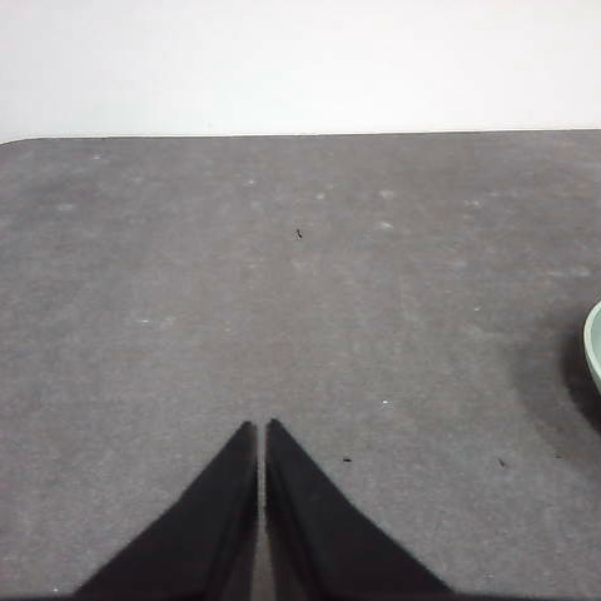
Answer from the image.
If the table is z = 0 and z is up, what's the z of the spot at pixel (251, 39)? 4.3 inches.
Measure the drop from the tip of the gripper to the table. 4.6 inches.
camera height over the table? 8.2 inches.
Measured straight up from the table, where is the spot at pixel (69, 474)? 0.0 inches.
